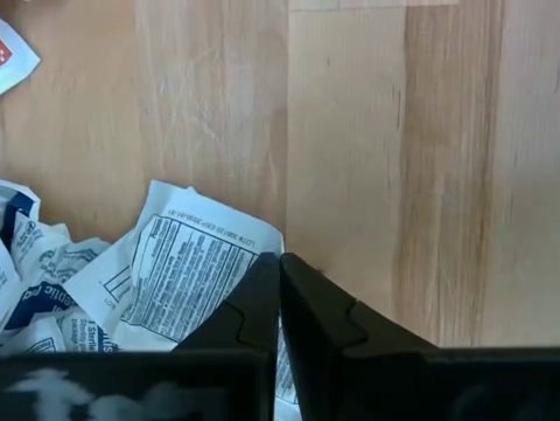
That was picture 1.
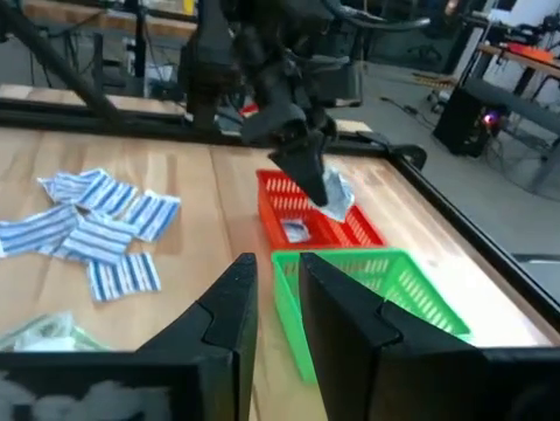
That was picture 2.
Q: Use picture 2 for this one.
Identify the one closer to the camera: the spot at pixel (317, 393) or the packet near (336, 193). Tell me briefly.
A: the spot at pixel (317, 393)
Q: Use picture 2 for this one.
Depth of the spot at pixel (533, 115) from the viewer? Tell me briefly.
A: Maybe 3.051 m.
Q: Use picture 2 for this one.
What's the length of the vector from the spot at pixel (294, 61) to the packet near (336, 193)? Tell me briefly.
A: Looks like 0.143 m.
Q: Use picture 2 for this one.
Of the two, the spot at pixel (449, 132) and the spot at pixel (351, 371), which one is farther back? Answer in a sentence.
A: The spot at pixel (449, 132) is deeper.
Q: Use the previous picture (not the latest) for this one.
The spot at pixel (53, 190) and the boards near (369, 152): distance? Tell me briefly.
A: Around 0.098 m.
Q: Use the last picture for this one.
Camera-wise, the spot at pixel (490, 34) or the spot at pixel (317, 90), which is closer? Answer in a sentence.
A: I'd say the spot at pixel (317, 90).
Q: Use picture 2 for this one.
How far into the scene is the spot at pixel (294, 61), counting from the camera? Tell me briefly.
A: Estimated at 0.364 m.
